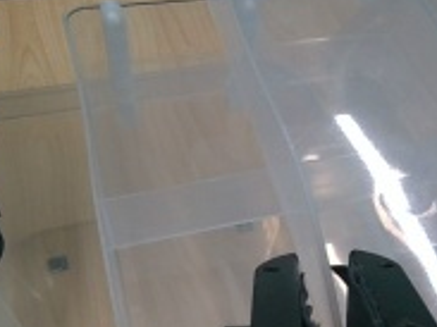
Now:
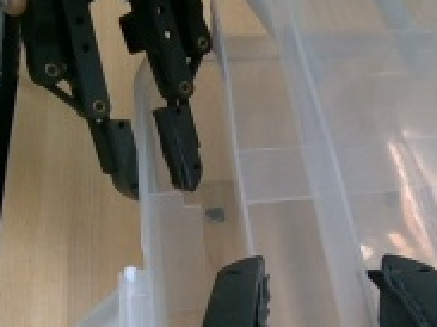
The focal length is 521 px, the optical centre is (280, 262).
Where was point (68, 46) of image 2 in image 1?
out of view
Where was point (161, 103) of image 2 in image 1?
out of view
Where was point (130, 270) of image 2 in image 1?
out of view
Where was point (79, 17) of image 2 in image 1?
out of view
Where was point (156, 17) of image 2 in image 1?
out of view
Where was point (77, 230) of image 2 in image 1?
out of view
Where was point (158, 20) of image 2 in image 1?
out of view
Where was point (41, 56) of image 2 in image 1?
out of view
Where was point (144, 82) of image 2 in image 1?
out of view
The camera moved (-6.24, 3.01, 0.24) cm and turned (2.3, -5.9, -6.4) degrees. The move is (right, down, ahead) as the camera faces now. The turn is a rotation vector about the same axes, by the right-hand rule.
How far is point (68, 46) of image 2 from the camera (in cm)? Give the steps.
Same point in image 1: out of view, so can't triangulate
Depth ~ 21.4 cm
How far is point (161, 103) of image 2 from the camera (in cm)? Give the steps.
Same point in image 1: out of view, so can't triangulate
Depth ~ 24.4 cm
